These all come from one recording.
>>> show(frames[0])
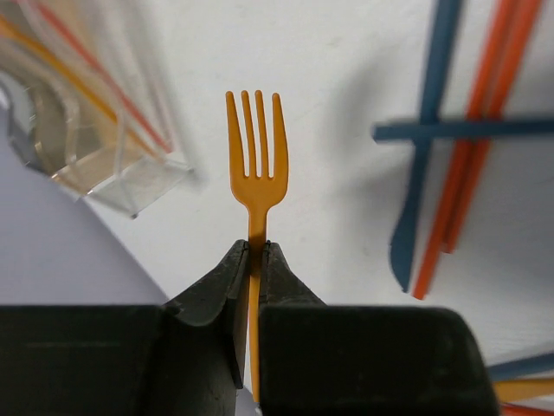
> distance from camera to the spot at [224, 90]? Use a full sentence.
The distance between the camera and the spot at [224, 90] comes out to 0.210 m.
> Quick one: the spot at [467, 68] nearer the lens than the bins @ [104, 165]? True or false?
True
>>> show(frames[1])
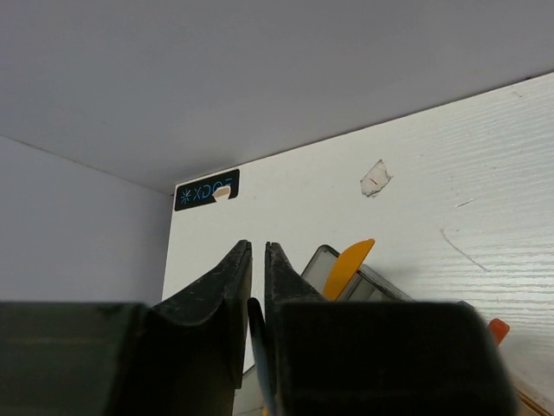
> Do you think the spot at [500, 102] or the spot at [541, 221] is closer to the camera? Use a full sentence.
Out of the spot at [500, 102] and the spot at [541, 221], closest to the camera is the spot at [541, 221].
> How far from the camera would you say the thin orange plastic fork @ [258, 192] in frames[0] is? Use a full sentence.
The depth of the thin orange plastic fork @ [258, 192] in frames[0] is 0.136 m.
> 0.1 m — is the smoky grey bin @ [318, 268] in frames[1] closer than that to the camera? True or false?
False
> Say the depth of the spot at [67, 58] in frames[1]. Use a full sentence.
In camera coordinates, the spot at [67, 58] in frames[1] has a depth of 0.240 m.
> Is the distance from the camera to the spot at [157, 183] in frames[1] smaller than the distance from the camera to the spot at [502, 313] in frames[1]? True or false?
False
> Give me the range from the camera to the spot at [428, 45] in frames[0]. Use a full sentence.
The spot at [428, 45] in frames[0] lies at roughly 0.126 m from the camera.
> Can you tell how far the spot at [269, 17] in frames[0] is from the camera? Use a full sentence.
Seen from the camera, the spot at [269, 17] in frames[0] lies at a depth of 0.162 m.
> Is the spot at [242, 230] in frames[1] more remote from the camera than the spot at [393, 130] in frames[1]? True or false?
True
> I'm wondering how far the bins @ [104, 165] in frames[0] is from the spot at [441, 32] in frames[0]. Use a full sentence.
The estimated distance from the bins @ [104, 165] in frames[0] to the spot at [441, 32] in frames[0] is 0.276 m.
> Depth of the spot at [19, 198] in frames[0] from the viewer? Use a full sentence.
The distance from the camera to the spot at [19, 198] in frames[0] is 0.549 m.
